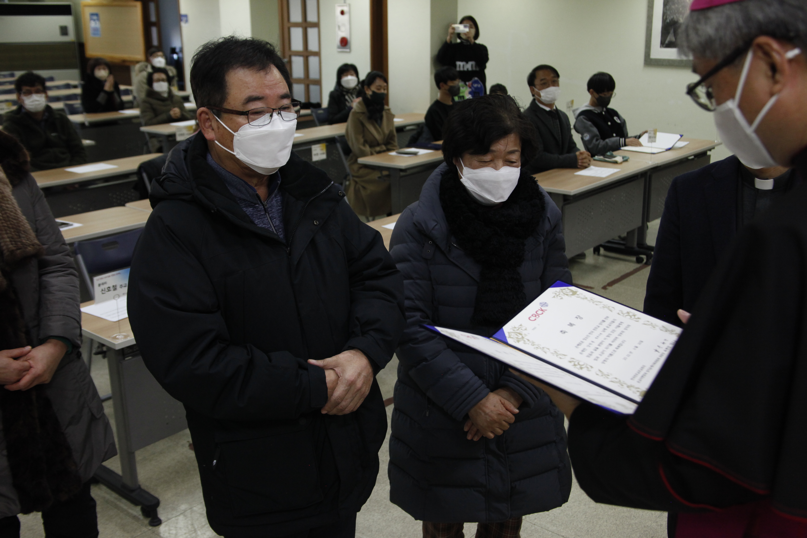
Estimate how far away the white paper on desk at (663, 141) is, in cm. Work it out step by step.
Edge pixels: (639, 138), (676, 142)
True span ≈ 33.4 cm
Span in the image = √((676 − 639)² + (142 − 138)²) = 37 px
Focal length ≈ 650 px
Distance = focal length × true span ÷ span in the image = 650 × 33.4 ÷ 37 = 586.8 cm
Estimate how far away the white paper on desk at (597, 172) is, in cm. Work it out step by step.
Edge pixels: (574, 173), (619, 169)
True span ≈ 34.8 cm
Span in the image = √((619 − 574)² + (173 − 169)²) = 45 px
Distance = focal length × true span ÷ span in the image = 650 × 34.8 ÷ 45 = 502.7 cm
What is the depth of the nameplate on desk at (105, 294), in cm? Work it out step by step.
Edge pixels: (114, 270), (114, 321)
True span ≈ 20.7 cm
Span in the image = 321 − 270 = 51 px
Distance = focal length × true span ÷ span in the image = 650 × 20.7 ÷ 51 = 263.8 cm
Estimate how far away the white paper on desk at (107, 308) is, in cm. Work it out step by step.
Edge pixels: (82, 311), (126, 298)
True span ≈ 18.9 cm
Span in the image = √((126 − 82)² + (311 − 298)²) = 46 px
Distance = focal length × true span ÷ span in the image = 650 × 18.9 ÷ 46 = 267.1 cm
